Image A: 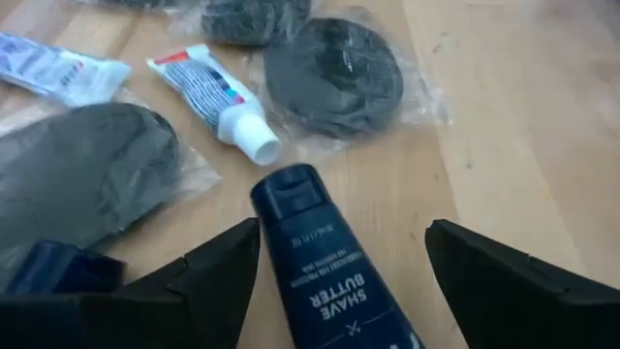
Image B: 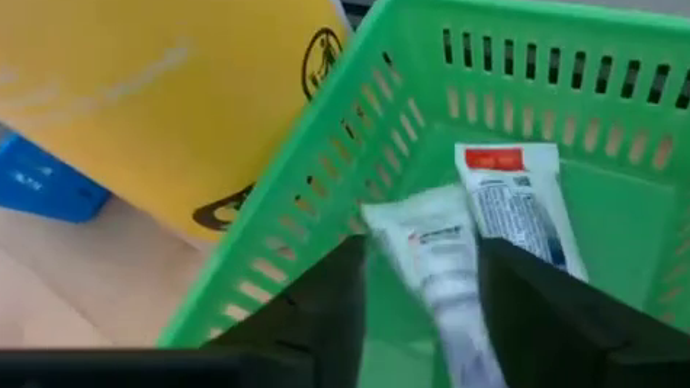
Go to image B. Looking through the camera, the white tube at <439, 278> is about 0.12 meters away.
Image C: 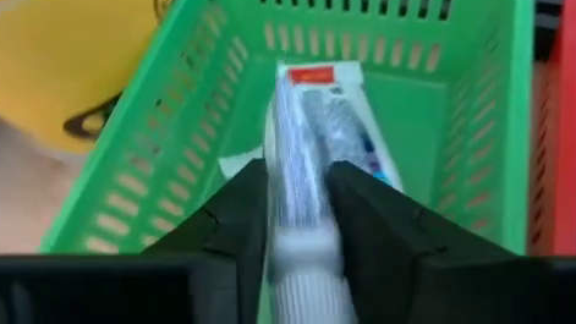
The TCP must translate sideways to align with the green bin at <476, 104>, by 0.06 meters right.
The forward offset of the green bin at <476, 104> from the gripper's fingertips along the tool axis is 0.03 meters.
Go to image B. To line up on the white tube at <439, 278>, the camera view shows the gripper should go down.
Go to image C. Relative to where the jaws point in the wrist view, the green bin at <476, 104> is 0.01 meters up.
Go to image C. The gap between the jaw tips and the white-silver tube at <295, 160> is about 0.01 meters.
